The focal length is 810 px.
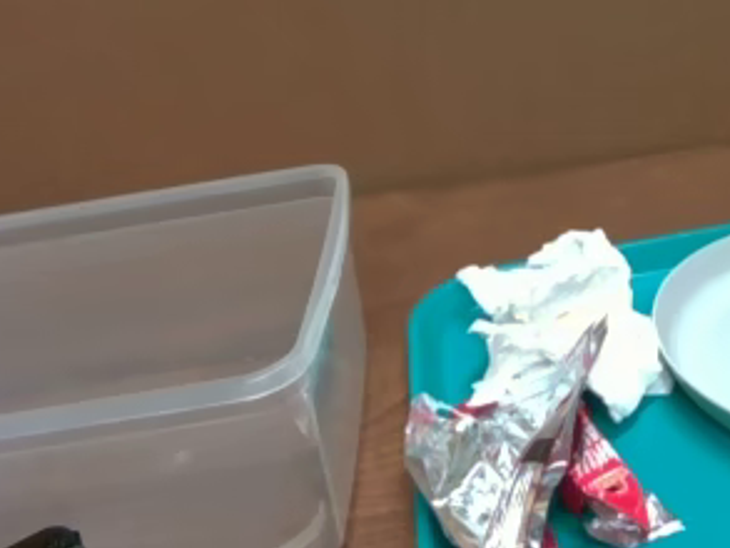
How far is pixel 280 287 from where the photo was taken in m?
0.433

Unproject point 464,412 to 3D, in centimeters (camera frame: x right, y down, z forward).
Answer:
(3.9, 5.3, 30.7)

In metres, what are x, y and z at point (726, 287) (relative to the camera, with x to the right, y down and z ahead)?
(0.182, 0.007, 0.388)

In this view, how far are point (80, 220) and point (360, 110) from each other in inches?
9.76

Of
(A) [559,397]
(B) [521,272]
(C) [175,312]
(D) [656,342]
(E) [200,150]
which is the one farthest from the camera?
(E) [200,150]

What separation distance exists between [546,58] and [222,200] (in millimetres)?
279

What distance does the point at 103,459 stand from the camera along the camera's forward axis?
0.919 feet

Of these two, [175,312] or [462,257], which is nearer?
[175,312]

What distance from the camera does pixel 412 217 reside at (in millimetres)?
579

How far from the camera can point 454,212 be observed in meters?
0.574

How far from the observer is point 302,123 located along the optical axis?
623 mm

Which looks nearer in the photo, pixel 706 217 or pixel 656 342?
pixel 656 342

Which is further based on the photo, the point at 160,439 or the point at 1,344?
the point at 1,344

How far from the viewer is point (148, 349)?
1.503 feet

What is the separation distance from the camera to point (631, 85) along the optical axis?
1.868 feet

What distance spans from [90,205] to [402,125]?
256mm

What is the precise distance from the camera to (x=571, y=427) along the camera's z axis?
0.293m

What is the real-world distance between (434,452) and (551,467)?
1.80 inches

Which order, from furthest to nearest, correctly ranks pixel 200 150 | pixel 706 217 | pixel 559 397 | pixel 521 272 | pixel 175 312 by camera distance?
pixel 200 150
pixel 706 217
pixel 175 312
pixel 521 272
pixel 559 397

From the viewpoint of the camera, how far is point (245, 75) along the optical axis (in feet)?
2.008

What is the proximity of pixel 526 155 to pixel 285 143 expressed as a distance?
0.184 meters

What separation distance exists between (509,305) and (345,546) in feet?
0.410

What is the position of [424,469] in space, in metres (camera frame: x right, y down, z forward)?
(0.023, 0.073, 0.301)
